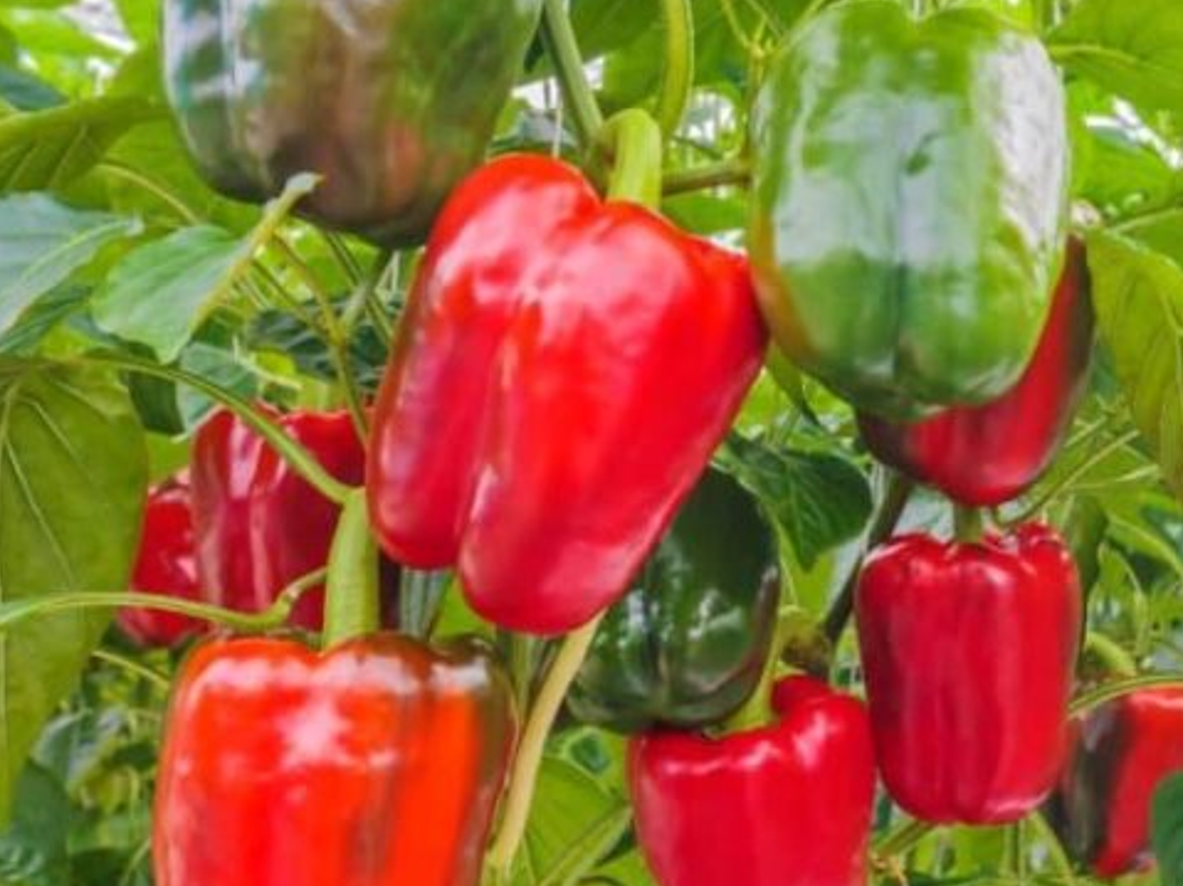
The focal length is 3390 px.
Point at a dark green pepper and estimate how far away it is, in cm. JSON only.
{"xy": [907, 203], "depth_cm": 81.3}
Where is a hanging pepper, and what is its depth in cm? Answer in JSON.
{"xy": [556, 391], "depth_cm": 78.4}
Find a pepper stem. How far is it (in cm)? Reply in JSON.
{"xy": [351, 576], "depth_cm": 82.4}
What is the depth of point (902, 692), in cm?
102.0
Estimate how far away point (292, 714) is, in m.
0.801
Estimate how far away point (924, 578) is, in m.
1.028
